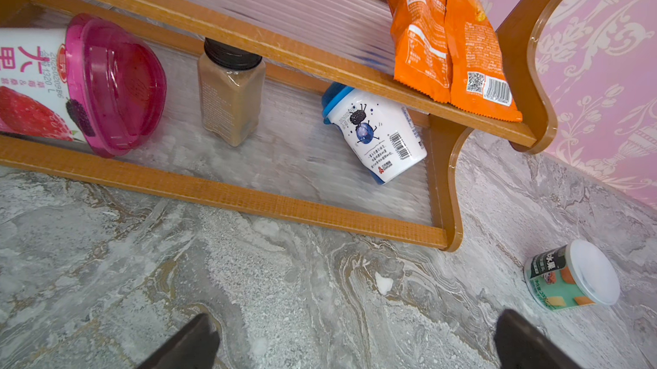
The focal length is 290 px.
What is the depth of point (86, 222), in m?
0.225
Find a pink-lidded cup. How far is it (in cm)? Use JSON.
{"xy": [74, 83], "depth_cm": 19.2}
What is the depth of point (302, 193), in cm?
31.1
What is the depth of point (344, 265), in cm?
29.0
